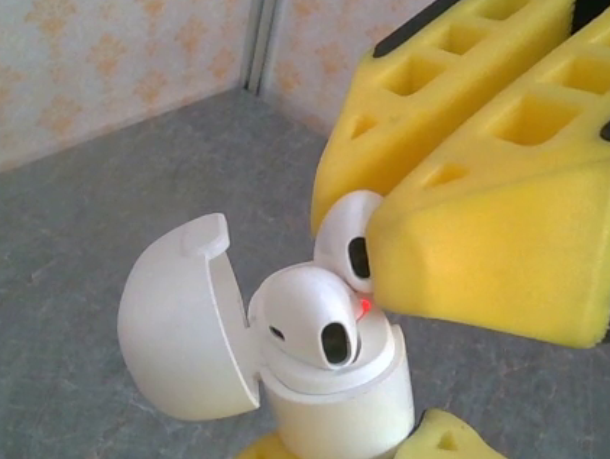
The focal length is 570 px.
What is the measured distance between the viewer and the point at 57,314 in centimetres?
53.3

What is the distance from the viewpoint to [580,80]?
8.4 centimetres

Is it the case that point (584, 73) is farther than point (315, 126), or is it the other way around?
point (315, 126)

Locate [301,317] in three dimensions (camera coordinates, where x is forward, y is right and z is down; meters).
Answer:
(0.073, 0.000, 0.011)

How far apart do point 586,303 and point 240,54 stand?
912 millimetres

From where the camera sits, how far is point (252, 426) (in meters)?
0.49

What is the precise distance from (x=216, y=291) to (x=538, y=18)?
0.07m

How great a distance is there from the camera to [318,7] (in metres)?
0.86

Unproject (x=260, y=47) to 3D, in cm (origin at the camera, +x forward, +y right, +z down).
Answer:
(91.8, -6.9, -28.9)

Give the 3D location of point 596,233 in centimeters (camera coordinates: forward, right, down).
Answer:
(7.3, 3.9, 0.1)

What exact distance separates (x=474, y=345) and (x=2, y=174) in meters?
0.56

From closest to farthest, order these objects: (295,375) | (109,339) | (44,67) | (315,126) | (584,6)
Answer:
(295,375)
(584,6)
(109,339)
(44,67)
(315,126)

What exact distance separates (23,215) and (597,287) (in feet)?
2.09

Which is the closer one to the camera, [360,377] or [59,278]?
[360,377]

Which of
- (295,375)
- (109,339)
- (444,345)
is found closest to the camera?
(295,375)

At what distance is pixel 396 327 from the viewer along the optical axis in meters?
0.08

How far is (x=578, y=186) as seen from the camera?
0.228ft

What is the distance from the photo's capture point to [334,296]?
0.243ft

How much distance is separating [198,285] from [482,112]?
0.05m

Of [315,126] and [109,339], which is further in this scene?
[315,126]

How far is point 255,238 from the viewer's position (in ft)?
2.21

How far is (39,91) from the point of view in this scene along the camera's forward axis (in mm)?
667

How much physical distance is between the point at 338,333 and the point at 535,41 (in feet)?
0.21
